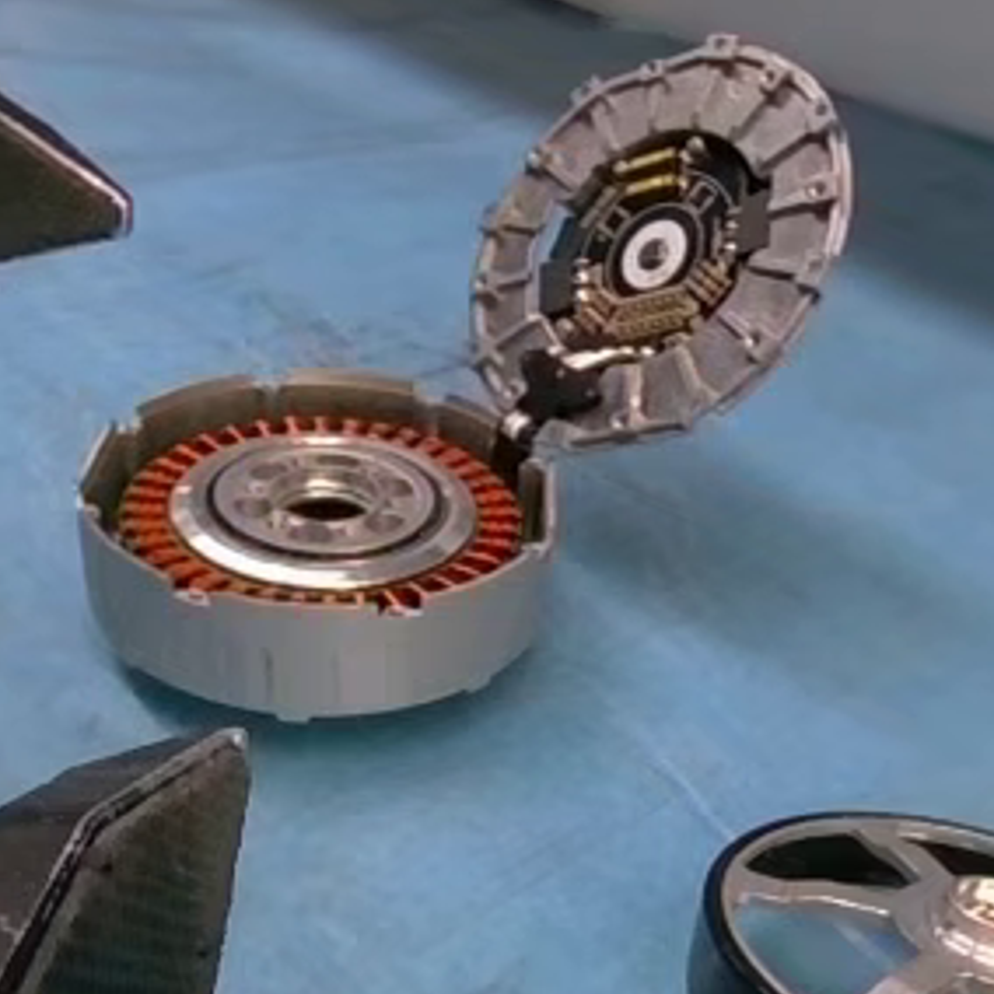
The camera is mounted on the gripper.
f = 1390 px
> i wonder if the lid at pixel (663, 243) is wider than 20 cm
No.
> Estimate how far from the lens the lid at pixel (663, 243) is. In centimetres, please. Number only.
29.6
